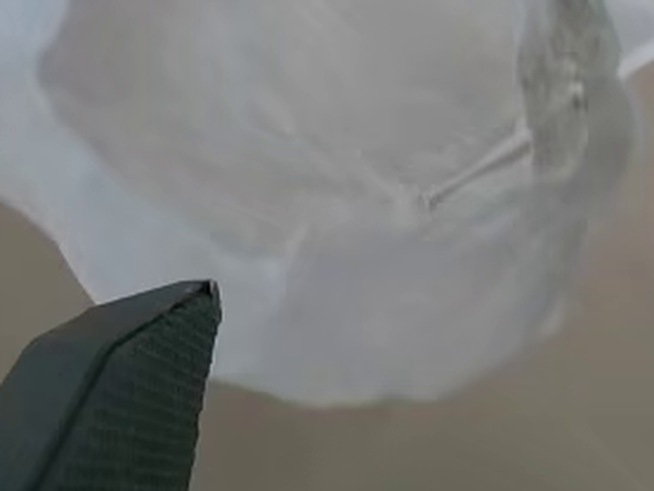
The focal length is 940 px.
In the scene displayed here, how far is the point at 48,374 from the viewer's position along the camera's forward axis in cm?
7.5

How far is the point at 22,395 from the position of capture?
73mm

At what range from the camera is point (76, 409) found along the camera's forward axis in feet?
0.228

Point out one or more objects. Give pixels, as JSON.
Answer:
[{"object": "bag", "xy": [341, 76]}]

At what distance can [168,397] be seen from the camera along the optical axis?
8.9cm

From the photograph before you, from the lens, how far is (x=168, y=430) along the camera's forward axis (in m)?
0.089
